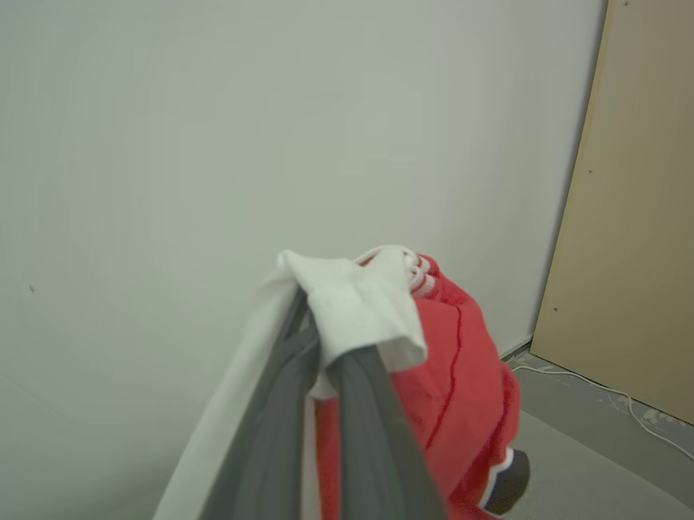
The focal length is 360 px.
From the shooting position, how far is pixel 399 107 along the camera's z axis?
62.8 centimetres

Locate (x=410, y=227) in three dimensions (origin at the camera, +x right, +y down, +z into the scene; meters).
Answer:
(0.127, -0.067, 0.729)

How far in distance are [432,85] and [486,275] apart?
525 millimetres

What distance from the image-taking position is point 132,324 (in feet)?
1.44

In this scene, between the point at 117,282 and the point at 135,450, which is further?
the point at 135,450

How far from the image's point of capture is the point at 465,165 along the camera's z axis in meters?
0.79

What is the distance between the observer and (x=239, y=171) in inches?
18.85

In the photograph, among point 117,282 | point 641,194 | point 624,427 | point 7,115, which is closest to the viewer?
point 7,115

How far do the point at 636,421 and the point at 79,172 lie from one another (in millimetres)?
1497

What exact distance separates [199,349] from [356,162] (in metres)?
0.39

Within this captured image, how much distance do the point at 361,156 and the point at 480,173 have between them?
366 millimetres

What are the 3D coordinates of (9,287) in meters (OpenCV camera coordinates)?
(-0.370, 0.031, 0.346)

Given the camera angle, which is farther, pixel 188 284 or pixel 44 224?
pixel 188 284

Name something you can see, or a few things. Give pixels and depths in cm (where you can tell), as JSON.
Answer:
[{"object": "tan panel", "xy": [687, 216], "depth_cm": 93.7}, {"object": "garment", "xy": [462, 404]}]

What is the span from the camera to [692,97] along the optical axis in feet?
2.86

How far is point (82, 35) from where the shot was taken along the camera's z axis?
32.9cm

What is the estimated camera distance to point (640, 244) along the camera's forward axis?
1.02 metres

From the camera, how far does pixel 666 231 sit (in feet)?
3.20
